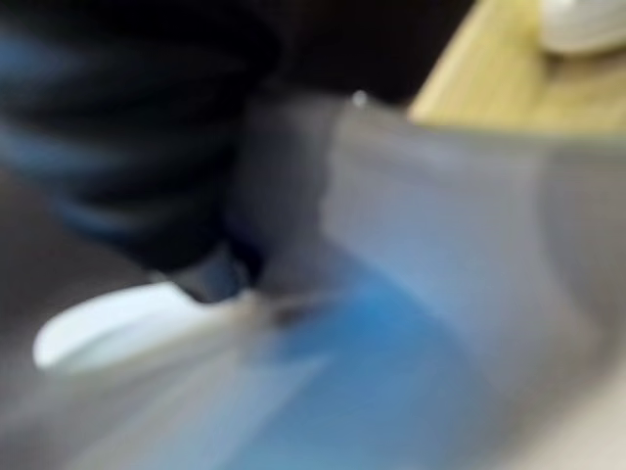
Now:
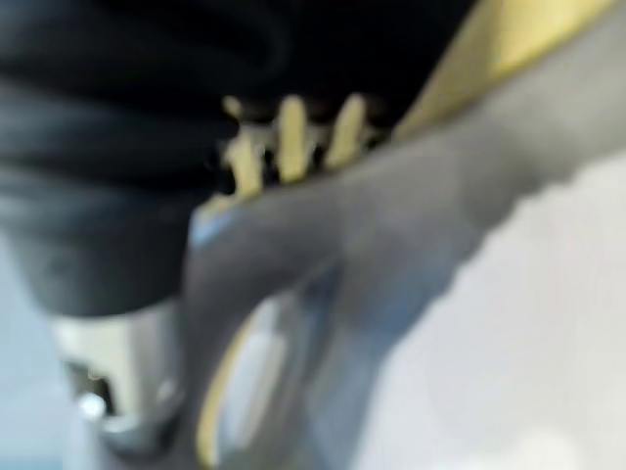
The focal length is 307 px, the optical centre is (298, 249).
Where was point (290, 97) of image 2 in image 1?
moved
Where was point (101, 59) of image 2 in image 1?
on the gripper
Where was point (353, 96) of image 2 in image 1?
moved
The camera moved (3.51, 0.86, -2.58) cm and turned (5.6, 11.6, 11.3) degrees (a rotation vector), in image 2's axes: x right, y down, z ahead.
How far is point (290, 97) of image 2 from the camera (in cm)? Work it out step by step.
Same point in image 1: it moved, so can't triangulate
Estimated depth ≈ 7.3 cm
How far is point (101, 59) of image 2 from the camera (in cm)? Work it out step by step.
Same point in image 1: it moves with the camera, so can't triangulate
Estimated depth ≈ 4.3 cm
